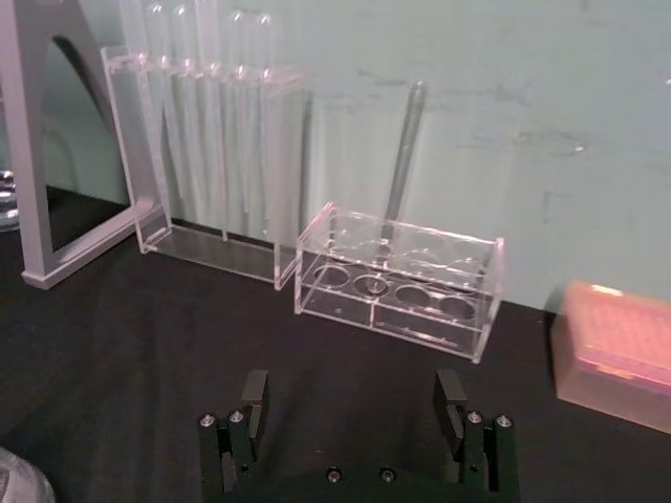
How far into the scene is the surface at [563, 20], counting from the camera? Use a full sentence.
The camera sees the surface at [563, 20] at a depth of 27.3cm.

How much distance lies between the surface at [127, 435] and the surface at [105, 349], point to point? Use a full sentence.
Taking depth into account, the surface at [127, 435] and the surface at [105, 349] are 8.1cm apart.

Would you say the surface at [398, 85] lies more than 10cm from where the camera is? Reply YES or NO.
YES

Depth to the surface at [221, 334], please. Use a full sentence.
Seen from the camera, the surface at [221, 334] lies at a depth of 32.7cm.

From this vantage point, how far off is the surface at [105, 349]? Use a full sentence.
The distance from the camera to the surface at [105, 349] is 30.5cm.

